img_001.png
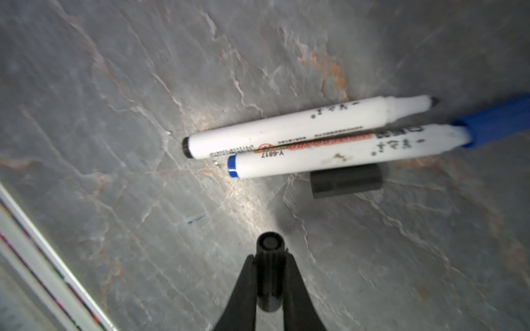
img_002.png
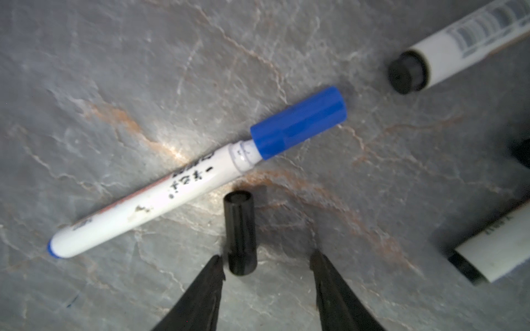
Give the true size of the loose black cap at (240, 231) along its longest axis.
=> It's about 3.7 cm long.
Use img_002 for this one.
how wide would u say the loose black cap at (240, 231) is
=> About 1.3 cm.
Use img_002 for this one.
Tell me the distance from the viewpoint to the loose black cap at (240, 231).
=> 8.1 cm or so.
